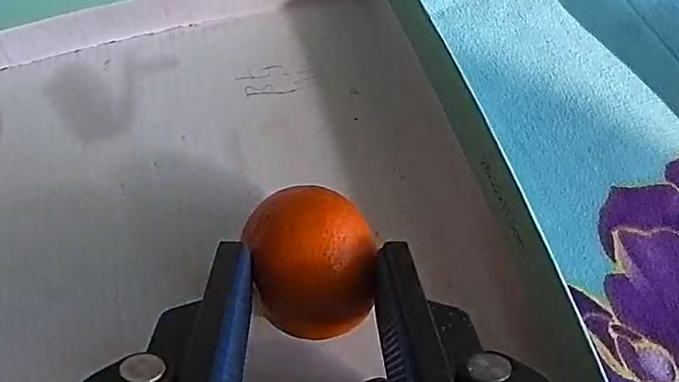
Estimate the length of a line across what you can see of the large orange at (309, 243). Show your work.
Physical span ≈ 3.4 cm
Edge pixels: (295, 186), (334, 336)
Apparent span = √((334 − 295)² + (336 − 186)²) = 155 px
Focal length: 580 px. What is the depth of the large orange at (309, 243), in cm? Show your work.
Distance = focal length × physical span ÷ apparent span = 580 × 3.4 ÷ 155 = 12.7 cm
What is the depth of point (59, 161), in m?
0.176
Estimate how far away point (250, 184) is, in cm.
16.8
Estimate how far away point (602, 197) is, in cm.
15.5
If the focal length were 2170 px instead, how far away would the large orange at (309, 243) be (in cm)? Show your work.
Distance = focal length × physical span ÷ apparent span = 2170 × 3.4 ÷ 155 = 47.6 cm
